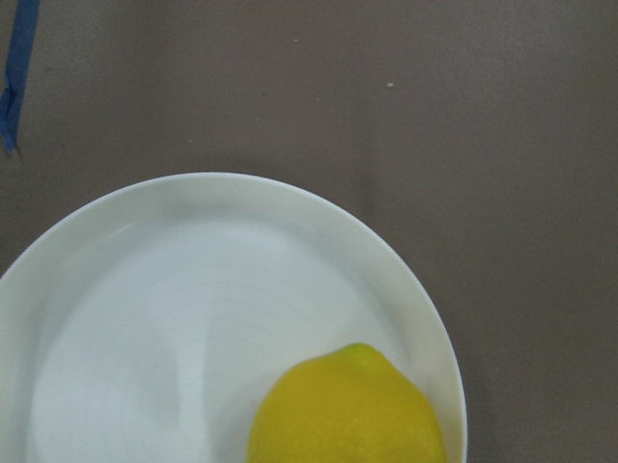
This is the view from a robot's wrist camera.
Question: Does the gap between the lens and the plate at (146, 318) exceed 120mm?
Answer: yes

Question: Could you figure out which of pixel (448, 265) and pixel (359, 394) is farther away?
Answer: pixel (448, 265)

Question: So how far is the plate at (146, 318) from pixel (601, 309), in millimetres? No need to be exact.
Answer: 180mm

Question: Need depth of pixel (522, 79) from the camera. (Unit: millimetres) No need to be exact.
Answer: 189mm

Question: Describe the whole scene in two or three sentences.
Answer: A round white plate sits on a dark brownish-grey surface, with a yellow lemon-like fruit on it that is cut off by the bottom of the photo. A strip of blue tape is stuck to the surface at the upper left. The rest of the surface is mostly bare, with a few tiny specks.

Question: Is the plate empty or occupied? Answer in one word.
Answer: Occupied

